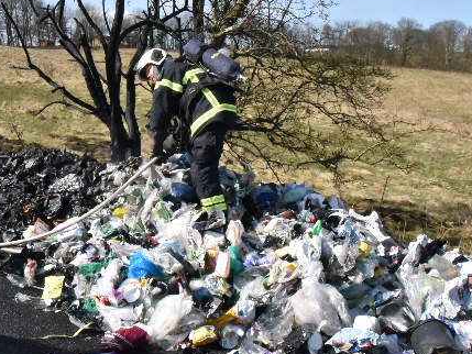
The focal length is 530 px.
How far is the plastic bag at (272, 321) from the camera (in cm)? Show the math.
Edge pixels: (291, 295), (255, 341)
Real size ≈ 38.2 cm
Apparent size = √((291 − 255)² + (341 − 295)²) = 58 px
Depth = focal length × real size ÷ apparent size = 530 × 38.2 ÷ 58 = 349.1 cm
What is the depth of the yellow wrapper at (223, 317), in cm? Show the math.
Edge pixels: (205, 325), (235, 308)
Real size ≈ 22.6 cm
Apparent size = √((235 − 205)² + (325 − 308)²) = 34 px
Depth = focal length × real size ÷ apparent size = 530 × 22.6 ÷ 34 = 352.3 cm
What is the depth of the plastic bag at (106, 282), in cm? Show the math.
Edge pixels: (115, 258), (110, 305)
Real size ≈ 34.6 cm
Apparent size = √((115 − 110)² + (305 − 258)²) = 47 px
Depth = focal length × real size ÷ apparent size = 530 × 34.6 ÷ 47 = 390.2 cm
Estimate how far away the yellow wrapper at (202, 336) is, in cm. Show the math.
Edge pixels: (189, 341), (216, 329)
Real size ≈ 18.8 cm
Apparent size = √((216 − 189)² + (341 − 329)²) = 30 px
Depth = focal length × real size ÷ apparent size = 530 × 18.8 ÷ 30 = 332.1 cm
